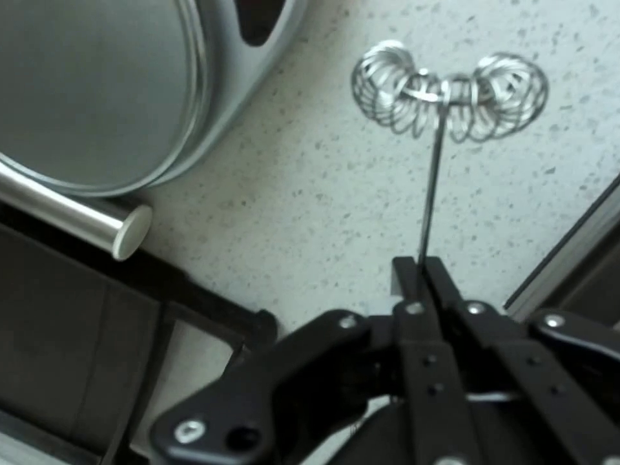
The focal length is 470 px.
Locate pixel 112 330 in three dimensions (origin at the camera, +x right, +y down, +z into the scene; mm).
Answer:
(-123, 61, 301)

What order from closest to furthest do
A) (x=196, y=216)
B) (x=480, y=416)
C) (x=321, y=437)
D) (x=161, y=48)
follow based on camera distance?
(x=480, y=416) → (x=321, y=437) → (x=161, y=48) → (x=196, y=216)

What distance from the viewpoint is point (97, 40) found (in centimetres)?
18.6

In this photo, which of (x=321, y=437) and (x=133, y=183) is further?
(x=133, y=183)

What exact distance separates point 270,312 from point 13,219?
15.1 cm

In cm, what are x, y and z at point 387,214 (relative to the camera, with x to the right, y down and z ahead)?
(3.9, -0.9, 23.8)

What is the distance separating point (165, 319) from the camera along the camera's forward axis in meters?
0.275

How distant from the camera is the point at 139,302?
10.68 inches

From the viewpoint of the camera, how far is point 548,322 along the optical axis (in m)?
0.116

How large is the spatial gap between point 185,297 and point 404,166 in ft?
0.473

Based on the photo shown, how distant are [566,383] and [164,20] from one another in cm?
17.2

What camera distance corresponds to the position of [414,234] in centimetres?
24.0

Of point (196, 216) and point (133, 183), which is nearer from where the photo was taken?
point (133, 183)

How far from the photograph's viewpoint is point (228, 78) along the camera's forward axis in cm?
19.9

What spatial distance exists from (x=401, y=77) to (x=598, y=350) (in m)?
0.083

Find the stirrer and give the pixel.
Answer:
(436, 139)

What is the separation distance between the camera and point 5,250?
27.9cm

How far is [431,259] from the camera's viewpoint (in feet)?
0.521
